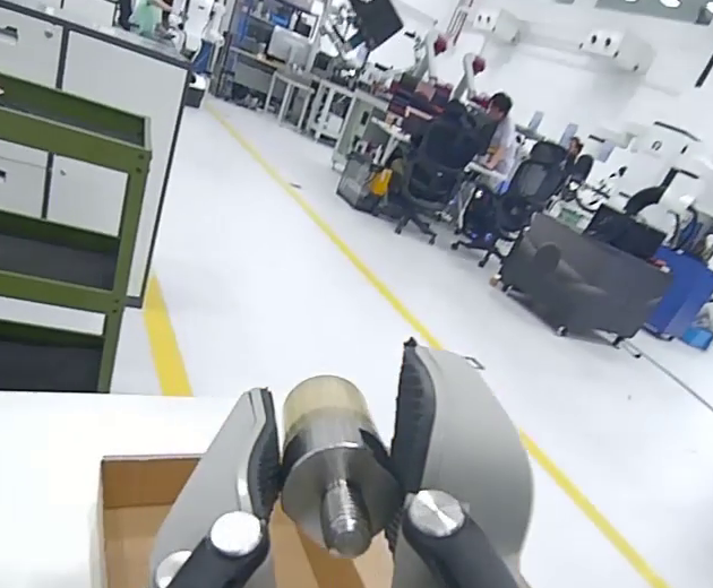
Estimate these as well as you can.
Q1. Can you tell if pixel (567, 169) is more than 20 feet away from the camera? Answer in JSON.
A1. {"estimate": false}

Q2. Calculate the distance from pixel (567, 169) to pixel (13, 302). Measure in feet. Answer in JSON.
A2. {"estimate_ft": 12}

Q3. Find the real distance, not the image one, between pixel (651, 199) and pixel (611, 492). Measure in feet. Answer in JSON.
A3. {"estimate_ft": 7}

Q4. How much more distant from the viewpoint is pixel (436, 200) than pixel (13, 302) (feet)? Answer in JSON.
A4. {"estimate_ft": 8}

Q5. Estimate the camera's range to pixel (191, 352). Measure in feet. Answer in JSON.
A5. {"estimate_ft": 6}

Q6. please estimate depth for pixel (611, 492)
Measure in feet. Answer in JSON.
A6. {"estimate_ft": 7}

